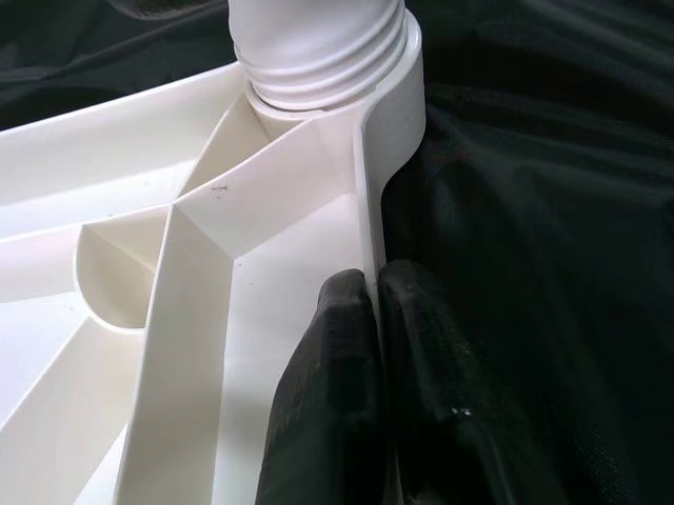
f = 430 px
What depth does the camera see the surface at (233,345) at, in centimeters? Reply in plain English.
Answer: The range from the camera to the surface at (233,345) is 11.2 centimeters.
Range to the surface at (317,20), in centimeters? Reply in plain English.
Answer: Relative to the camera, the surface at (317,20) sits at a depth of 9.2 centimeters.
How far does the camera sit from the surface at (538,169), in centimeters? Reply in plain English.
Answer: The z-distance from the camera to the surface at (538,169) is 11.2 centimeters.
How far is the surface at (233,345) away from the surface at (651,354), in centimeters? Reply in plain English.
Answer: The straight-line distance between the surface at (233,345) and the surface at (651,354) is 9.3 centimeters.
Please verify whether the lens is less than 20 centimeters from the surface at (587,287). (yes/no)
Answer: yes
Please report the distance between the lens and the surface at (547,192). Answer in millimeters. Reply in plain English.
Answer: Measured from the camera, the surface at (547,192) is 109 millimeters away.
